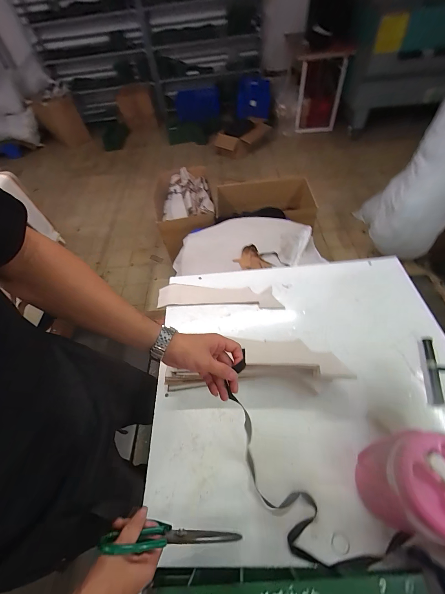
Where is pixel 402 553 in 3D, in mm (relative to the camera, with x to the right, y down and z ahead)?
(336, 479, 476)

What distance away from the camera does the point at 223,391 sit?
1.451 ft

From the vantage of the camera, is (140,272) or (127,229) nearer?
(140,272)

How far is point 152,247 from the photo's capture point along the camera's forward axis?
7.267 feet

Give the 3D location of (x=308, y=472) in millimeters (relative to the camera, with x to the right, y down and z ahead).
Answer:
(195, 396, 576)

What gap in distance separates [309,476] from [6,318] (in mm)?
643

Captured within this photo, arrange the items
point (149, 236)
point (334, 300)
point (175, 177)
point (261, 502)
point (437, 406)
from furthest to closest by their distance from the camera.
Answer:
point (149, 236) → point (175, 177) → point (334, 300) → point (437, 406) → point (261, 502)

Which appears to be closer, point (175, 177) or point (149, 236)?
point (175, 177)

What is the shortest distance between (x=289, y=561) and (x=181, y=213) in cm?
174.8

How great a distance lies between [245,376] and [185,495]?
0.974 feet

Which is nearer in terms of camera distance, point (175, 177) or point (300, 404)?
point (300, 404)

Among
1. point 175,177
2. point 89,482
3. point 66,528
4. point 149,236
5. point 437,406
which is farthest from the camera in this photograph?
point 149,236

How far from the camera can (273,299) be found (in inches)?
33.60

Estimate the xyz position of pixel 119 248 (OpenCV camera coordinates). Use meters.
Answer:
(-0.911, -0.424, 2.241)

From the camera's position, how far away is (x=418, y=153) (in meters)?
1.51

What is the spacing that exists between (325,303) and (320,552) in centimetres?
61.4

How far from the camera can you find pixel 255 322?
0.85 meters

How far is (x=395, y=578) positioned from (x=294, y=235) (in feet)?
3.76

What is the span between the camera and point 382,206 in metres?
1.66

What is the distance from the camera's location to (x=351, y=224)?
2094 mm

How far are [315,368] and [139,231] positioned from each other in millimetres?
2070

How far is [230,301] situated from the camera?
871 millimetres

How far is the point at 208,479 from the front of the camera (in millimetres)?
586
